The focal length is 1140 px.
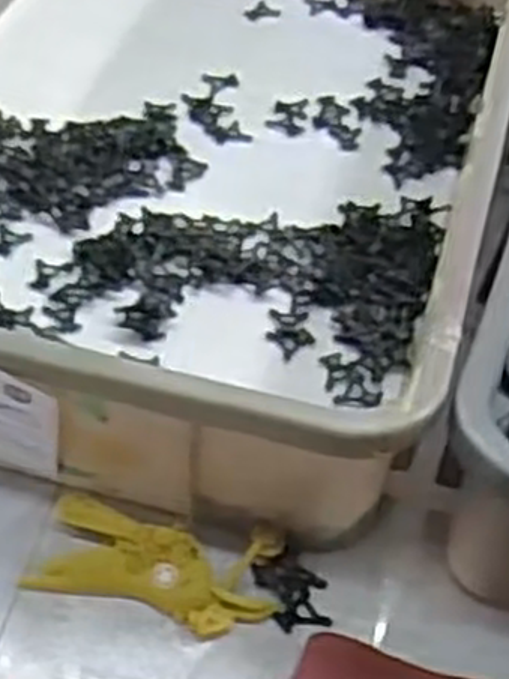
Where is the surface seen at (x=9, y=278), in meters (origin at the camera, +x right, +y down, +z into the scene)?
(-0.131, -0.032, 0.610)

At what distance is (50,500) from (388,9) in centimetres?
46.7

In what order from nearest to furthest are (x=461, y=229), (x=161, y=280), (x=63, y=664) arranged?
(x=63, y=664), (x=461, y=229), (x=161, y=280)

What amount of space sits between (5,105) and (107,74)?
7.5 centimetres

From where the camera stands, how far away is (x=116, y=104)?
2.418 ft

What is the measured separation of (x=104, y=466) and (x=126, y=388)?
2.28 inches

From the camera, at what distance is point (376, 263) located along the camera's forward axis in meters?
0.630

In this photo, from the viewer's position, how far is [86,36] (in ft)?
2.571

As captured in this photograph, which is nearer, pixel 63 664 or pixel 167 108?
pixel 63 664

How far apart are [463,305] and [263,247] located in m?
0.183

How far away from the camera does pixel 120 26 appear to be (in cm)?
80.1

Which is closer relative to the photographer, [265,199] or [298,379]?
[298,379]

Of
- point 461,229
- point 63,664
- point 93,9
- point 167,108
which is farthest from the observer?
point 93,9

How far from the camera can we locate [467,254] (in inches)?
19.93

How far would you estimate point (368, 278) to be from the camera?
62.0cm

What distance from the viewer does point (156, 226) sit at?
63.3 cm

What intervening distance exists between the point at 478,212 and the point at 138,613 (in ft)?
0.753

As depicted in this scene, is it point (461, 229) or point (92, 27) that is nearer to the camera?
point (461, 229)

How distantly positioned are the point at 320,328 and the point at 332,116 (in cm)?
19.4

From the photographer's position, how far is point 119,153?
0.686 meters

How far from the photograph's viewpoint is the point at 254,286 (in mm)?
616

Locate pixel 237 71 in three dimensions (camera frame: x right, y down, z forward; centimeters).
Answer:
(-1.2, -17.1, 76.8)

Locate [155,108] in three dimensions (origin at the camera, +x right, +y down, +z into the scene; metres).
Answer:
(-0.063, -0.142, 0.733)
